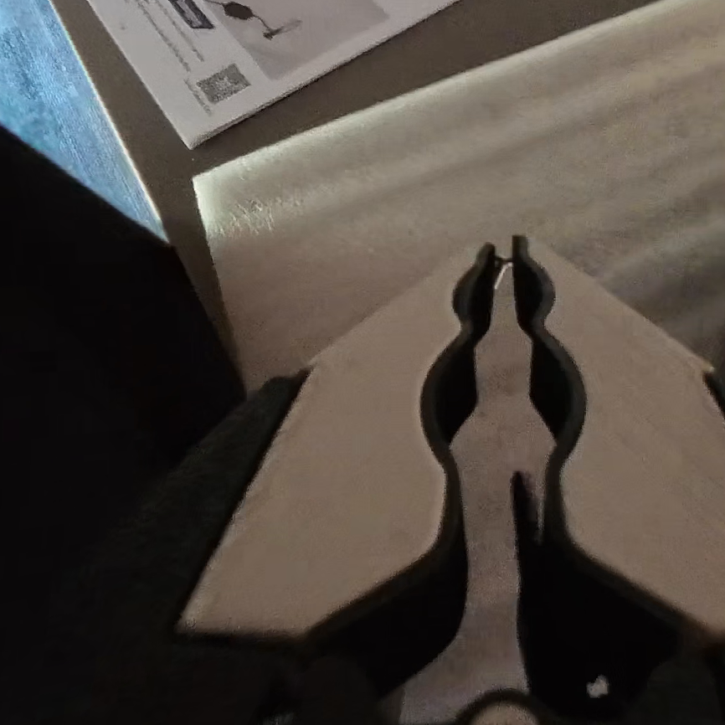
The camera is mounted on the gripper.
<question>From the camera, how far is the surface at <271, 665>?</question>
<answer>66 mm</answer>
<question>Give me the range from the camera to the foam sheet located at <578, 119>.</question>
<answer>265 mm</answer>
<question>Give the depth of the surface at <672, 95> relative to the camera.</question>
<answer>258 mm</answer>
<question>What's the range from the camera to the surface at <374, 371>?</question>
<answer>98 mm</answer>
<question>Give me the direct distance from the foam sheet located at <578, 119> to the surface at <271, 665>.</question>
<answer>257 mm</answer>
